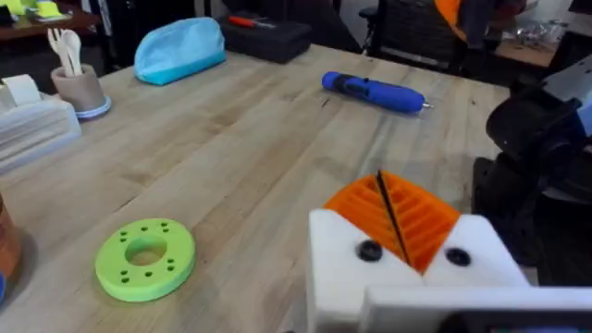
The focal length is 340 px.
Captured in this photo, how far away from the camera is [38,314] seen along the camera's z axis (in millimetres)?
284

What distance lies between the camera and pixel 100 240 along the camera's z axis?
1.150 feet

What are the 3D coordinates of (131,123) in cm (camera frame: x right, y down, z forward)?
(-25.8, -7.4, 53.8)

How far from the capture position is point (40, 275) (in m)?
0.314

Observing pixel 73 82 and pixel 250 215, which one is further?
pixel 73 82

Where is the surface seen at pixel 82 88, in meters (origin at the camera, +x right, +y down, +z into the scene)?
(-0.320, -0.124, 0.512)

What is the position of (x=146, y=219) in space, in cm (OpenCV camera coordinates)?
(-15.4, 5.2, 35.3)

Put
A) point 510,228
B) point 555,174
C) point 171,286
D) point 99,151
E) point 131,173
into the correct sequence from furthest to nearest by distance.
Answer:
1. point 99,151
2. point 131,173
3. point 510,228
4. point 555,174
5. point 171,286

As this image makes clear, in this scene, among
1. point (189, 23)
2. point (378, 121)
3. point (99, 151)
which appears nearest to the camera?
point (99, 151)

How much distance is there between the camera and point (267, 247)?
0.362m

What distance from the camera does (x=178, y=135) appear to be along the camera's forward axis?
0.523 m

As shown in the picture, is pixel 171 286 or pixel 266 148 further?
pixel 266 148

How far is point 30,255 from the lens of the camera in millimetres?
329

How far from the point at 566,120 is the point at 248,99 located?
0.481 meters

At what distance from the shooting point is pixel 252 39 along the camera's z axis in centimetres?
80.0

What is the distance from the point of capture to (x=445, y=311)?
8.1 cm

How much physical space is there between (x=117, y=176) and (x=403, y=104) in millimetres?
497

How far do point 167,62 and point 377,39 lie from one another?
1.389 m

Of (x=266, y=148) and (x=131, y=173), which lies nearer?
(x=131, y=173)

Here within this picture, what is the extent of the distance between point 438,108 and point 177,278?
0.594 metres

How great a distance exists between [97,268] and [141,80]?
45.3cm

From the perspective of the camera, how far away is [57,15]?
130.8cm

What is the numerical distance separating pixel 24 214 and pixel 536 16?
1866 mm
